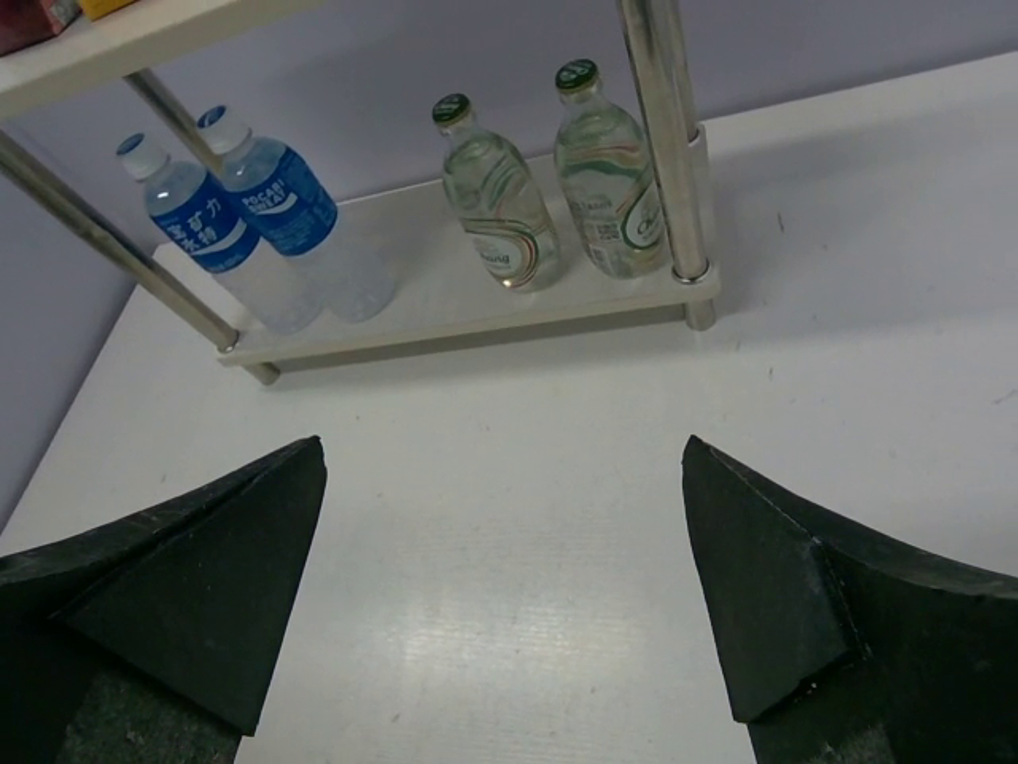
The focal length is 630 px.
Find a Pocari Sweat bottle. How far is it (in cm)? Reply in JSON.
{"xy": [266, 175], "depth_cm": 45.9}
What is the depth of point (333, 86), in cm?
67.8
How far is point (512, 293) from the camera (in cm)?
53.4
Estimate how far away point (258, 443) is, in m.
0.639
